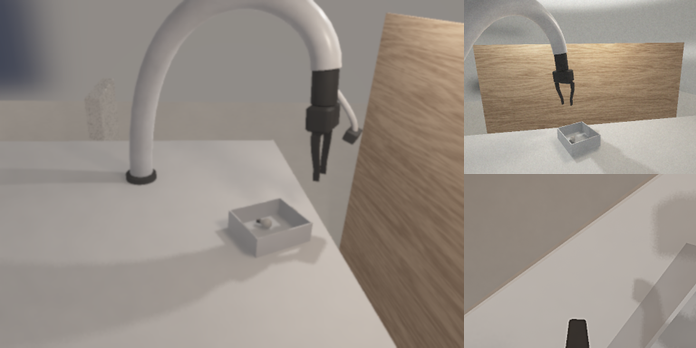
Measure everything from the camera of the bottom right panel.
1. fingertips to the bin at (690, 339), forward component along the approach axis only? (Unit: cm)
12.6cm
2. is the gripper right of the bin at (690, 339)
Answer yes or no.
no
